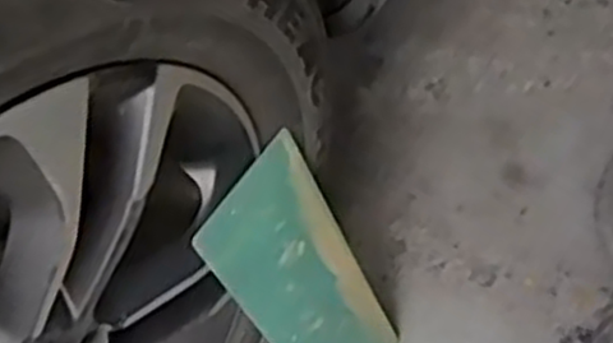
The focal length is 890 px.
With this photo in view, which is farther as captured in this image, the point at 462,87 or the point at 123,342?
the point at 462,87

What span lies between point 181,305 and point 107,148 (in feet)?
0.532

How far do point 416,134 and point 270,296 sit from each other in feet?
1.166

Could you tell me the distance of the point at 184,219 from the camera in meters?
0.602

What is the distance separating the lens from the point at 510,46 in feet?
3.229

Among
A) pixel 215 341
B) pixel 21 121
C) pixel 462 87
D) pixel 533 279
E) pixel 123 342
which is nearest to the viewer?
pixel 21 121

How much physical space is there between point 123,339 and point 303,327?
170 mm

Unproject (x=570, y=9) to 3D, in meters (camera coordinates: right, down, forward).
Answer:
(0.298, -0.183, 1.000)

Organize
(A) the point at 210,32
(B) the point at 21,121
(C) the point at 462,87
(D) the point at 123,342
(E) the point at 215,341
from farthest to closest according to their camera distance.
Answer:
1. (C) the point at 462,87
2. (E) the point at 215,341
3. (D) the point at 123,342
4. (A) the point at 210,32
5. (B) the point at 21,121

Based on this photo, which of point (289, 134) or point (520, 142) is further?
point (520, 142)

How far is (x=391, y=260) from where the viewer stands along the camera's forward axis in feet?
2.883

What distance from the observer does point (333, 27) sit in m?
0.692

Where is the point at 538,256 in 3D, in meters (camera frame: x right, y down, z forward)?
(0.229, 0.084, 0.864)

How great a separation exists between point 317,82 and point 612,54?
497mm

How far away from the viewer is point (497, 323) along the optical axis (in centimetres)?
83.4

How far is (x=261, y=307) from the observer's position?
640 mm

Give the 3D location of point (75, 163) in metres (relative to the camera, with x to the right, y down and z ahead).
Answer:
(-0.106, -0.003, 0.415)

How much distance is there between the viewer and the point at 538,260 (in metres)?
0.862

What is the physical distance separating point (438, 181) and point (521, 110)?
123 millimetres

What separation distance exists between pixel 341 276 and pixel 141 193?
267 mm

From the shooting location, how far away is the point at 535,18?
1.005 m

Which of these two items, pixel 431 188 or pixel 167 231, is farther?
pixel 431 188

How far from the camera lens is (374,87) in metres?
0.978
